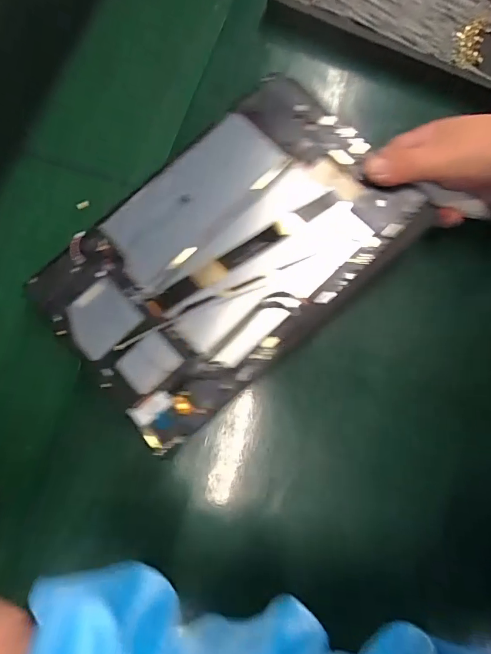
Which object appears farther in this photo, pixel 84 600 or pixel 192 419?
pixel 192 419

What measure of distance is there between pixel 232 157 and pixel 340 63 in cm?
15.7

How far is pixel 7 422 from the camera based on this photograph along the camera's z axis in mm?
302

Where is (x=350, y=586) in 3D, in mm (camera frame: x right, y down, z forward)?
(73, 177, 315)

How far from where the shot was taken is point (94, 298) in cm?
28.1

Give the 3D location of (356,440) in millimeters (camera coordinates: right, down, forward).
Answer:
(81, 79, 314)

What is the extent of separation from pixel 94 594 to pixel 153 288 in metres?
0.167

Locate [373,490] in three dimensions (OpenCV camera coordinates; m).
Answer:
(0.091, 0.113, 0.312)

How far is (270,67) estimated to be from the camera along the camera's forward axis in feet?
1.138

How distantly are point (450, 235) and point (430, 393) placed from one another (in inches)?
4.71

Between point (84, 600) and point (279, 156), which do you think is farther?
point (279, 156)

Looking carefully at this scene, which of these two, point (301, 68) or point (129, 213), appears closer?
point (129, 213)

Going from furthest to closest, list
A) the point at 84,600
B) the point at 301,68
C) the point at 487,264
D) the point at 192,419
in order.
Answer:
the point at 301,68, the point at 487,264, the point at 192,419, the point at 84,600

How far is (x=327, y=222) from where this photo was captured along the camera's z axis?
28.0cm

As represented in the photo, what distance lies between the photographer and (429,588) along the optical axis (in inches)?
12.27

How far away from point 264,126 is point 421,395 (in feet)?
0.759

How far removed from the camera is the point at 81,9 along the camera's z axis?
0.580m

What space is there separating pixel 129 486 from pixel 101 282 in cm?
14.6

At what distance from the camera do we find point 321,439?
0.312 m

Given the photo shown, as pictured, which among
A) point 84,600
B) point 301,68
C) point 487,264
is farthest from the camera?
point 301,68

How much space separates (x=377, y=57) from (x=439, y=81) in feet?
0.187

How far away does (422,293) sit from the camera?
12.46 inches

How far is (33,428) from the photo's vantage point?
30.7cm
